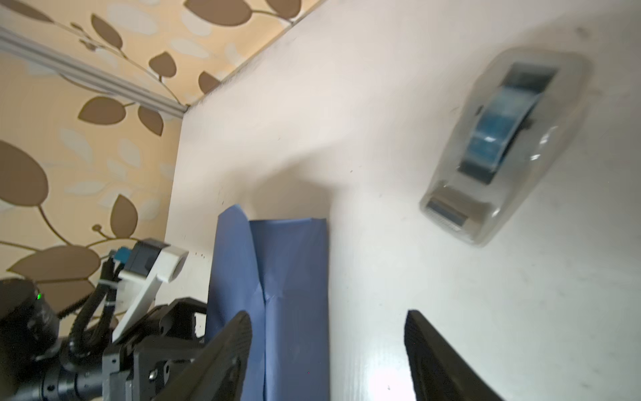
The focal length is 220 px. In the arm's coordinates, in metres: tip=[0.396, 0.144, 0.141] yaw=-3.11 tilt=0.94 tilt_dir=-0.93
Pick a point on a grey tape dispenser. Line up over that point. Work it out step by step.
Grey tape dispenser: at (502, 145)
Spot straight below the gripper: (416, 289)
Gap right in the picture ≈ 0.074 m
Gap up in the picture ≈ 0.084 m
Picture right, in the arm's axes = (cos(yaw), sin(yaw)) = (cos(-3.11), sin(-3.11)) = (-1.000, -0.032)
Picture up, in the arm's axes = (-sin(yaw), cos(yaw)) = (0.032, -1.000)
Move = gap right × picture right + gap up × picture up = 0.074 × (-1.000, -0.032) + 0.084 × (0.032, -1.000) = (-0.071, -0.086) m
Target = tip + move = (0.396, 0.144) + (-0.071, -0.086) = (0.325, 0.058) m
Length of the move = √((-0.071)² + (-0.086)²) = 0.112 m
Lined up to begin with (within 0.02 m)? 0.112 ≥ 0.02, so no
